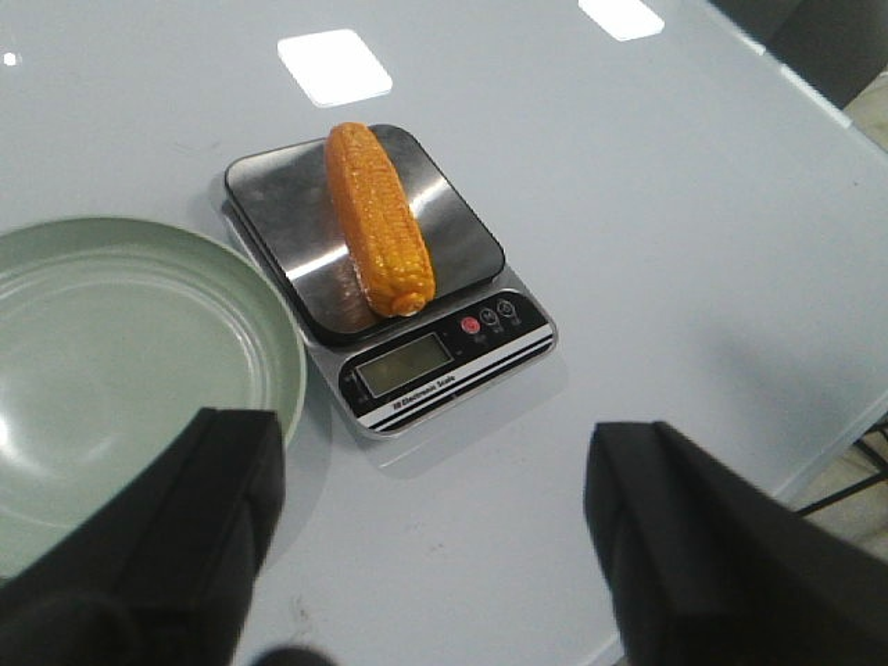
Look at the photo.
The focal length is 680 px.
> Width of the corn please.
4.0 centimetres
